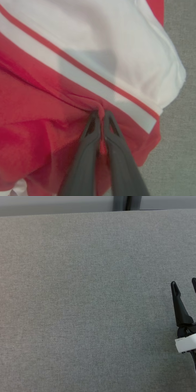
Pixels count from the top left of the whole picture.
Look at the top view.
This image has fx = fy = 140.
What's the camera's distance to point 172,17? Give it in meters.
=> 0.150 meters from the camera.
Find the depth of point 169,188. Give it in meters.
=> It's about 0.172 meters away.
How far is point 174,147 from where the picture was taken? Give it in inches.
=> It's about 6.3 inches away.
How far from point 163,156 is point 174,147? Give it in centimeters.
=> Somewhere around 1.6 centimeters.
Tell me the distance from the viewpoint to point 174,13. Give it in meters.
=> Depth: 0.150 meters.
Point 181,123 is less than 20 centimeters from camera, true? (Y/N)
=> Y.
